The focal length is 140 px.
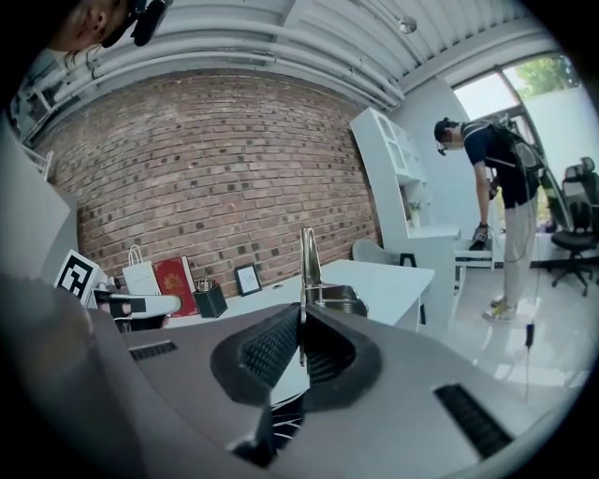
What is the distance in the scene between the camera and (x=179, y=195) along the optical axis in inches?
22.99

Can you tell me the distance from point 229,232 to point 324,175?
0.756 metres

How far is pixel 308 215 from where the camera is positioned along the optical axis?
0.907 m

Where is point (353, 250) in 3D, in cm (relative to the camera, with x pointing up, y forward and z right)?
(-9.4, 100.6, 38.7)

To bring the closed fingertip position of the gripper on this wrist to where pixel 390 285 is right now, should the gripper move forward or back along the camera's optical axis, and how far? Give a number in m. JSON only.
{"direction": "forward", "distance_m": 0.333}

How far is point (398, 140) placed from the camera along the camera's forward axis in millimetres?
1061

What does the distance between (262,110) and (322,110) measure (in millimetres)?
597

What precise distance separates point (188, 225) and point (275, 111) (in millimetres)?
989

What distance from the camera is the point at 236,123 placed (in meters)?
0.720

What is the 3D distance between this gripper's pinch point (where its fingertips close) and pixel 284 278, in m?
0.736

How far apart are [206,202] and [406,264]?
1429 mm

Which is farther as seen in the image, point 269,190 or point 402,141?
point 402,141

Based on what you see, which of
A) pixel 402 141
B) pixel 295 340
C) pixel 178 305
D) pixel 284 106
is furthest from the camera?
pixel 402 141

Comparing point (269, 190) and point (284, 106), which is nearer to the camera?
point (269, 190)

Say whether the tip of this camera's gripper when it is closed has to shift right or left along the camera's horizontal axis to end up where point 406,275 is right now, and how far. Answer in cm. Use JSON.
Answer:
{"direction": "right", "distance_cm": 41.8}

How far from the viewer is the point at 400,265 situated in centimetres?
100.3

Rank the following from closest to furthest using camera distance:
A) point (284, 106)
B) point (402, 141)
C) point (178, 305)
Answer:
point (178, 305) → point (284, 106) → point (402, 141)

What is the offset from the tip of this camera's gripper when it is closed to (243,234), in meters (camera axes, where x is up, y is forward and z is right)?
(0.070, 0.622, -0.300)

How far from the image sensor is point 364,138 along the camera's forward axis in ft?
3.377

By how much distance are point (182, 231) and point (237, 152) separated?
1.764 ft

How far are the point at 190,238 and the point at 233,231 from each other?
225 millimetres

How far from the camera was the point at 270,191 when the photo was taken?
2.648 feet

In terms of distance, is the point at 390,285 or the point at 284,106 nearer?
the point at 390,285

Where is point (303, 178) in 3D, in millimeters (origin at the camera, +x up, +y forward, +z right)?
(399, 909, 19)

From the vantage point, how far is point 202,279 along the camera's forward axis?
0.620 m

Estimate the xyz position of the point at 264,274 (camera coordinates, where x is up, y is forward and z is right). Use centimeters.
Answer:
(-20.7, 76.4, -20.4)

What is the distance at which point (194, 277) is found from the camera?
60.2 cm
